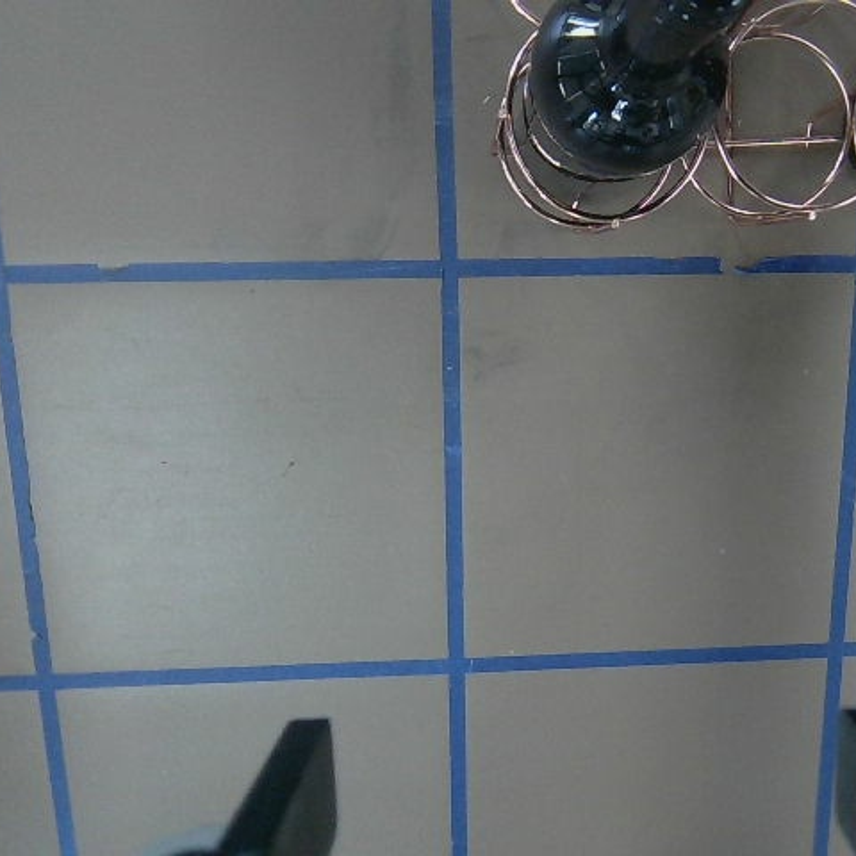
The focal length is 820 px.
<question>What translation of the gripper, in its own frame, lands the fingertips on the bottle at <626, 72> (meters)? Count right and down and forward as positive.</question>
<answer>[0.023, -0.162, 0.119]</answer>
